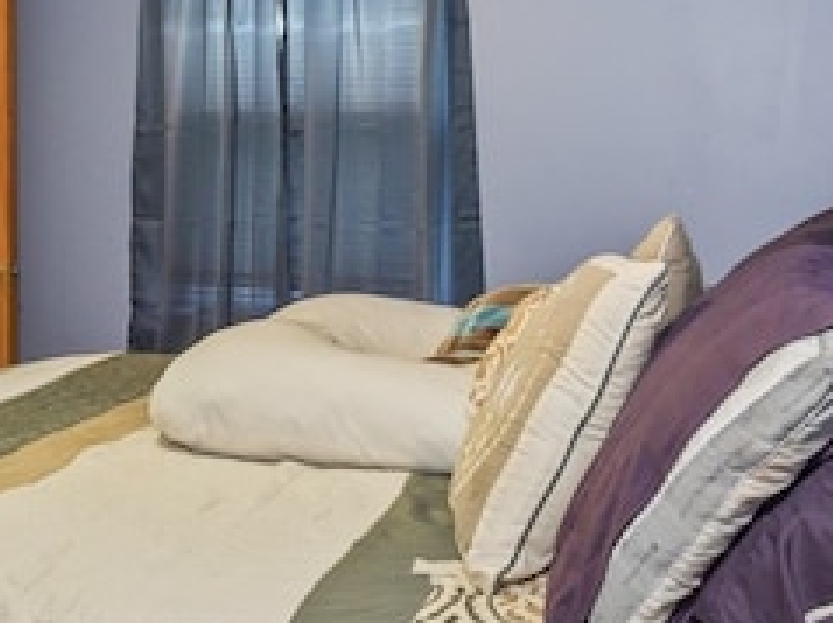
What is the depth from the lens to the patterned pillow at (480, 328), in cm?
256.6
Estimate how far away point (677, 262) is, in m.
1.975
